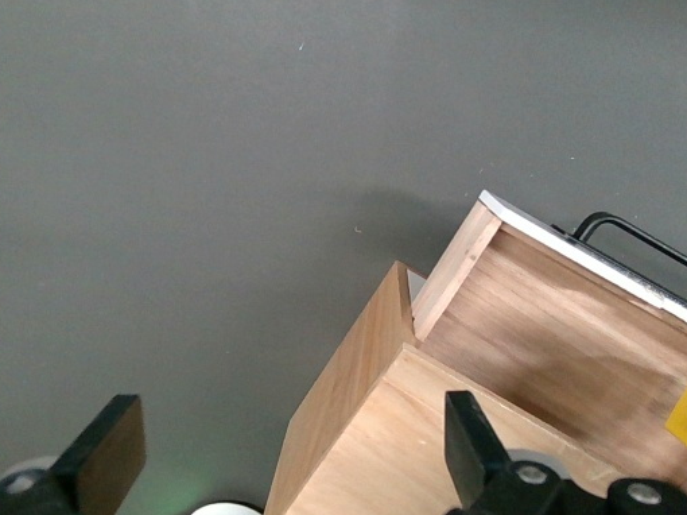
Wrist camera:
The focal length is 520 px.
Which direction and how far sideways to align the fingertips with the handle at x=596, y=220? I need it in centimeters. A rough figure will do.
22 cm to the right.
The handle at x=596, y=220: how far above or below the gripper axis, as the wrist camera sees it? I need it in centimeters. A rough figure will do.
5 cm up.
